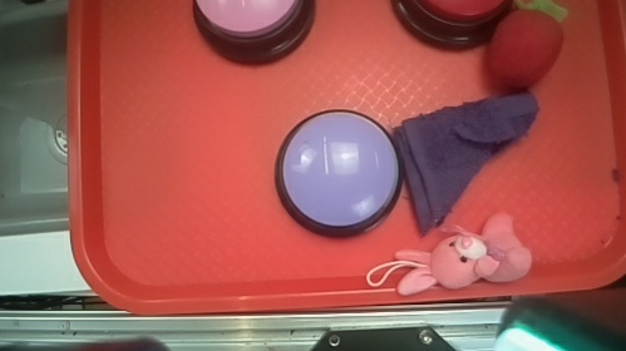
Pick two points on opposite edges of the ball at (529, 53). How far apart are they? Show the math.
Actual span ≈ 4.4 cm
Opposite edges: (493, 35), (552, 65)
Apparent span = √((552 − 493)² + (65 − 35)²) = 66 px
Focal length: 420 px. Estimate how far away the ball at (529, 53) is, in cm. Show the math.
Distance = focal length × actual span / apparent span = 420 × 4.4 / 66 = 28.0 cm
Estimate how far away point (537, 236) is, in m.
0.293
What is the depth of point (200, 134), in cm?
29.6
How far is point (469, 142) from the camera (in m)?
0.276
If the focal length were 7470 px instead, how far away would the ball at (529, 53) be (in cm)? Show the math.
Distance = focal length × actual span / apparent span = 7470 × 4.4 / 66 = 498.0 cm
